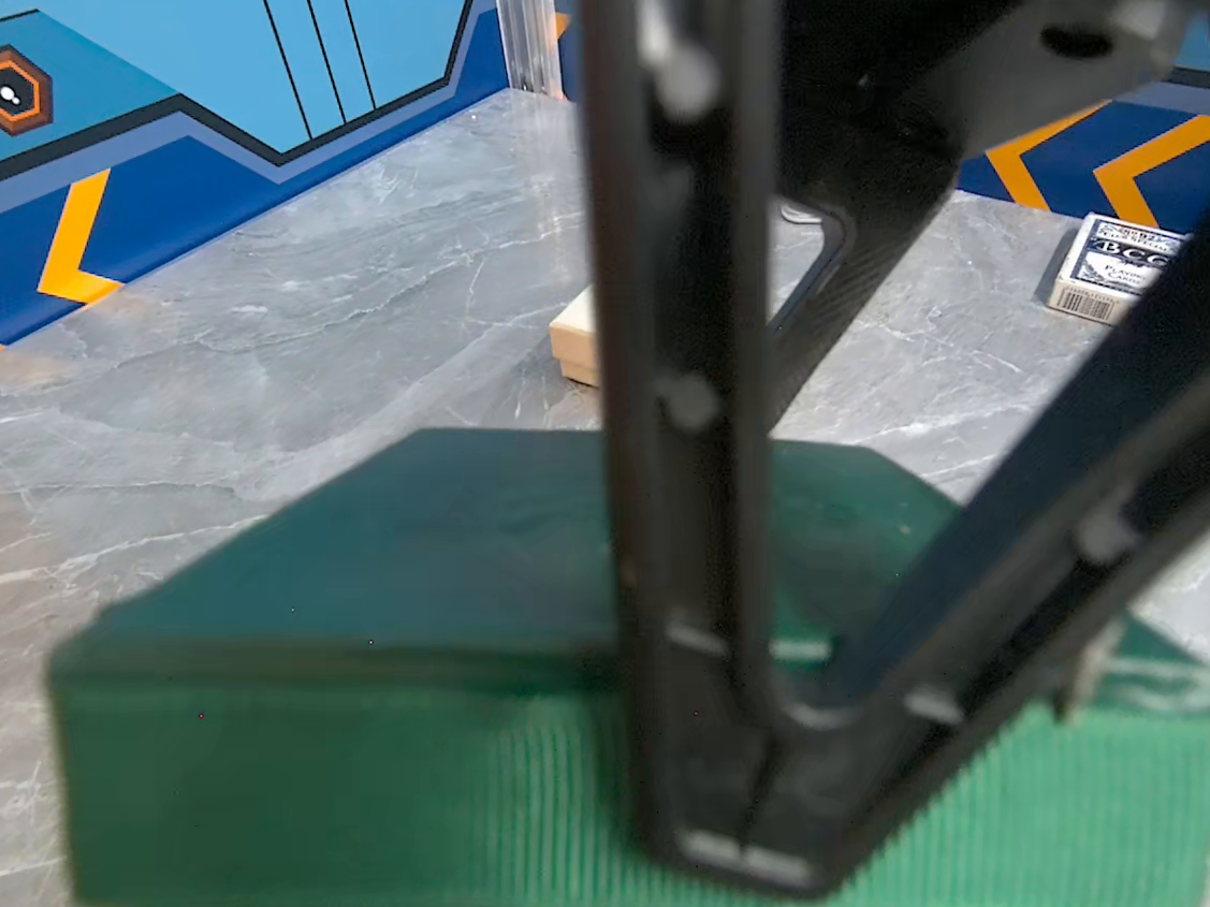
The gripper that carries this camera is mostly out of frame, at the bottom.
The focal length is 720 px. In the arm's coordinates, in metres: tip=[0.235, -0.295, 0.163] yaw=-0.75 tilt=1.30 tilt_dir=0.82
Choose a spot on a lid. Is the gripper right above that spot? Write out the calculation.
Lid: at (421, 791)
Spot straight below the gripper: (649, 871)
Offset right in the picture ≈ -0.016 m
Offset up in the picture ≈ -0.012 m (measured parallel to the ground, though from here the point appears above the landing spot)
Picture right, in the arm's axes = (cos(yaw), sin(yaw)) = (cos(-0.75), sin(-0.75)) = (0.732, -0.682)
Picture up, in the arm's axes = (-sin(yaw), cos(yaw)) = (0.682, 0.732)
Move = offset right × picture right + offset up × picture up = -0.016 × (0.732, -0.682) + (-0.012) × (0.682, 0.732) = (-0.020, 0.002) m
New position = tip + move = (0.235, -0.295) + (-0.020, 0.002) = (0.215, -0.293) m
Distance to move = √((-0.020)² + 0.002²) = 0.02010 m
Lined up (within 0.02 m)? 0.02010 ≥ 0.02, so no
